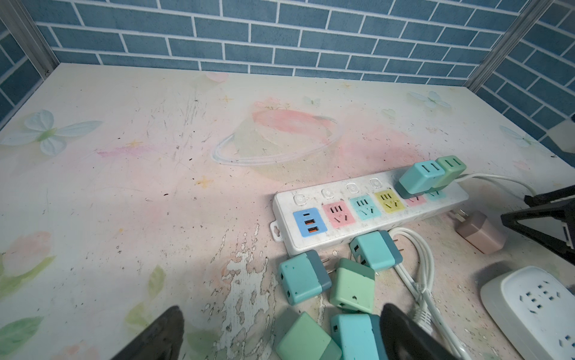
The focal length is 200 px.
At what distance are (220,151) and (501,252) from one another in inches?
18.34

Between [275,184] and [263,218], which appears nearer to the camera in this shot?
[263,218]

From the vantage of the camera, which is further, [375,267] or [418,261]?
[418,261]

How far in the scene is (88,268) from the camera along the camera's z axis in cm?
21.8

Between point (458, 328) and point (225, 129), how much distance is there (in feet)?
1.416

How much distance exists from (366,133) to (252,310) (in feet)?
1.294

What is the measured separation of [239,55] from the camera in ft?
1.710

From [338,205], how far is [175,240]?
21.2 centimetres

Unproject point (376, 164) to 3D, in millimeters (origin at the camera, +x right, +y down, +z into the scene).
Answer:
(184, -57, 382)

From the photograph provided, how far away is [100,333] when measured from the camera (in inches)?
7.38

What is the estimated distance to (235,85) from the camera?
0.475 m

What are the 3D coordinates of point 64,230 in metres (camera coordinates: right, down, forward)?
(-0.255, 0.036, 0.238)

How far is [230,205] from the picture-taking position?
0.940 feet

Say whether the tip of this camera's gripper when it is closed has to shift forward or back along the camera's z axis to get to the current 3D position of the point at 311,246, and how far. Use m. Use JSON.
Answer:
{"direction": "forward", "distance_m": 0.139}

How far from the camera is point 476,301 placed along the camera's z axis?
256mm

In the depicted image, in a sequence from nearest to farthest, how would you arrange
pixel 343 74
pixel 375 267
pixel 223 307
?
pixel 223 307
pixel 375 267
pixel 343 74

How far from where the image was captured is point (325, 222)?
25.3 cm

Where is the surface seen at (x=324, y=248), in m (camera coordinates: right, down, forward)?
(0.059, 0.064, 0.265)

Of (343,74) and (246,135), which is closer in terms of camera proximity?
(246,135)

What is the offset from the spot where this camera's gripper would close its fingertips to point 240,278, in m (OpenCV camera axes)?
(-0.044, 0.037, 0.138)

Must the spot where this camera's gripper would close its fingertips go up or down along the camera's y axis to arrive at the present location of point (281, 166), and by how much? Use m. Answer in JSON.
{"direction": "up", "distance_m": 0.097}

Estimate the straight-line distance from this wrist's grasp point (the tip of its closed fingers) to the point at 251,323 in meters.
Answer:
0.137

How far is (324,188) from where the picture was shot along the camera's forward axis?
0.283 meters

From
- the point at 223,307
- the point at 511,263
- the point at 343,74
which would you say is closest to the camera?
the point at 223,307

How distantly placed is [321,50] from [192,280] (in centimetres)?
60.0

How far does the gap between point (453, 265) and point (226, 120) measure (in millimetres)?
433

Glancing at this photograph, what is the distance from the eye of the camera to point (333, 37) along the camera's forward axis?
0.529 m
